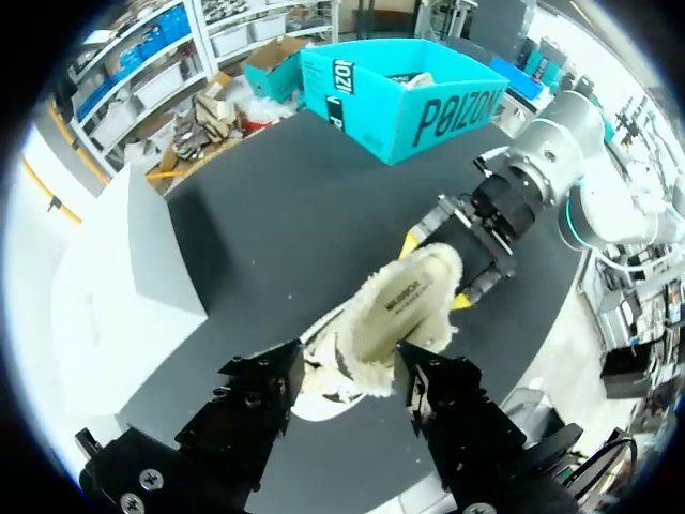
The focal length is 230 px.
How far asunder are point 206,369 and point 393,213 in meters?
0.358

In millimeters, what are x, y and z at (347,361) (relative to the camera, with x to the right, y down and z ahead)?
(-1, 78, 169)

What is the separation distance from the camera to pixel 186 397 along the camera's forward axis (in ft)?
0.729

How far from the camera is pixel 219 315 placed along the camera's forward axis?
27.2 centimetres

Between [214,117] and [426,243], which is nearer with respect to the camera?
[426,243]

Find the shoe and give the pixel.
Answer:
[396,311]

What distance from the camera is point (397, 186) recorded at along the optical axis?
0.351 meters

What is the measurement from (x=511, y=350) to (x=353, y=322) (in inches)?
10.42

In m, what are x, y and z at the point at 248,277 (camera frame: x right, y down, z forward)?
(-0.139, 0.021, 0.293)

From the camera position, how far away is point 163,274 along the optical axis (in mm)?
218

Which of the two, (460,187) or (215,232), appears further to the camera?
(460,187)

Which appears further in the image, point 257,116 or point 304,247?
point 257,116

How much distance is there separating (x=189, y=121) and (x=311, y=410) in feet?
5.938

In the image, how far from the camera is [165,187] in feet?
4.186

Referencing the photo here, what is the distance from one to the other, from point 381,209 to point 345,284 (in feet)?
0.422

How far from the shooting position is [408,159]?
0.376m

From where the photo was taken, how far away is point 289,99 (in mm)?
1229

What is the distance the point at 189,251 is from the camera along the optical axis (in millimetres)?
306
